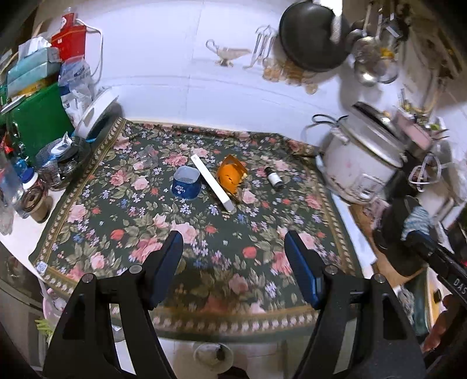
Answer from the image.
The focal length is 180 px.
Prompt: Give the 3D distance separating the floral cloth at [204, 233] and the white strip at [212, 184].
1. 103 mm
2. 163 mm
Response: 1

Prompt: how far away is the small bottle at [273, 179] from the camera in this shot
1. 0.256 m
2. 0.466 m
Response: 2

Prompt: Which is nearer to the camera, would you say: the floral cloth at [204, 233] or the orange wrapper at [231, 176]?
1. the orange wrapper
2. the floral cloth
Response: 2

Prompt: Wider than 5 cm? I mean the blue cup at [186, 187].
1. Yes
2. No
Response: 1

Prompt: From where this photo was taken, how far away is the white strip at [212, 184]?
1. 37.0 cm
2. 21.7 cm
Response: 1

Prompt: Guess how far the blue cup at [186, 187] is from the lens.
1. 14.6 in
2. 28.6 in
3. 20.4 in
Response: 1

